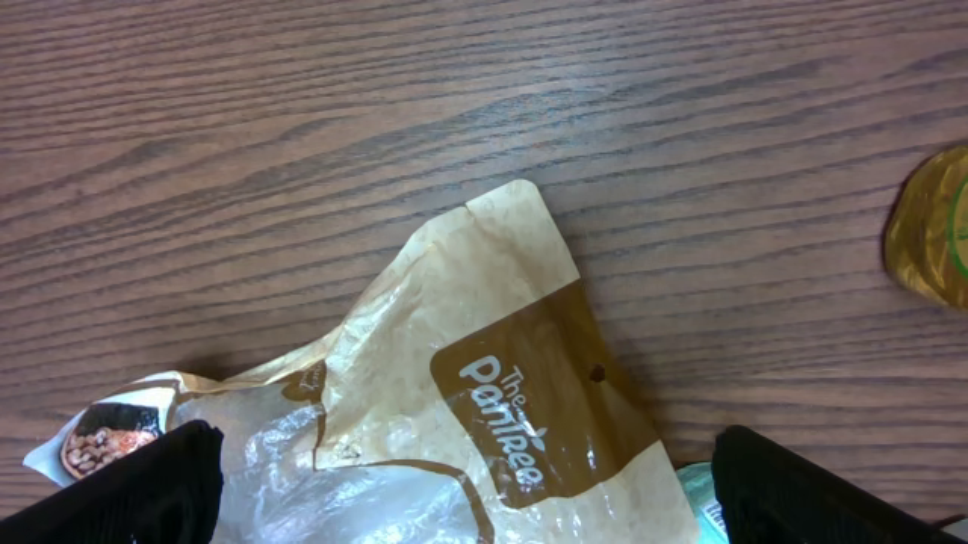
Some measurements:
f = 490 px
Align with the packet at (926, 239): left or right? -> right
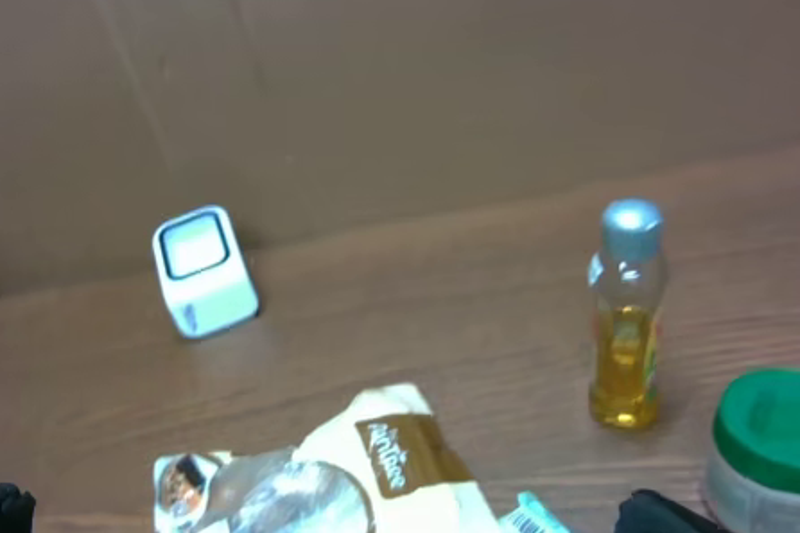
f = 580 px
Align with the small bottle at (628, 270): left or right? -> right
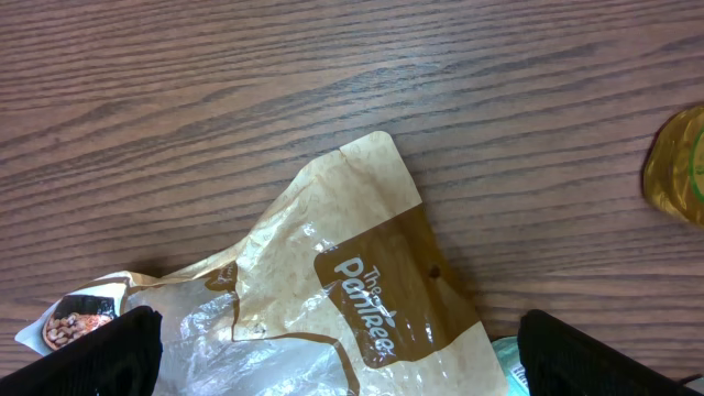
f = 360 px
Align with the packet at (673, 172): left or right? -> right
